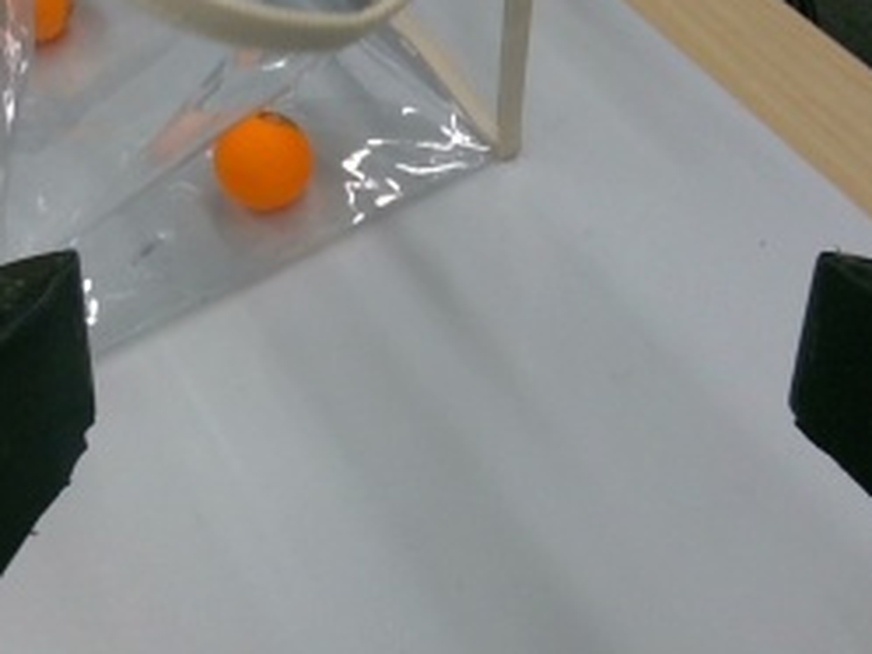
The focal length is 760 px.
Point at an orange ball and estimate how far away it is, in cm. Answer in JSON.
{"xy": [260, 152], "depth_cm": 30.1}
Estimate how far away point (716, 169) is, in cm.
33.8
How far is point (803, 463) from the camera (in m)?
0.271
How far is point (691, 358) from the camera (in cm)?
29.1
